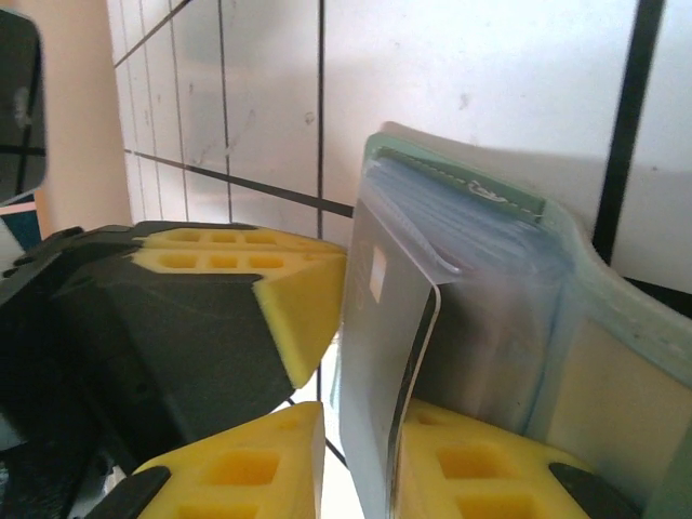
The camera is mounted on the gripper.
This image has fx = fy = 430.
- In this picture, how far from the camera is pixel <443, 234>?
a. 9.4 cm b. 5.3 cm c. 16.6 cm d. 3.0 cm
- a
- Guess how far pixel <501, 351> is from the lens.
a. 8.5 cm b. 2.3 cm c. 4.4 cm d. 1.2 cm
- a
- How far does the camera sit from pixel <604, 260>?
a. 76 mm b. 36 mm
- a
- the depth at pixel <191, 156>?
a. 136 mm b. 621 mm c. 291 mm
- c
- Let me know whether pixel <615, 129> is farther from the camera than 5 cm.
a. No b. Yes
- b
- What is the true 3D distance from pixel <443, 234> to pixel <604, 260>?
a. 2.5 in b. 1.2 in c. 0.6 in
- b
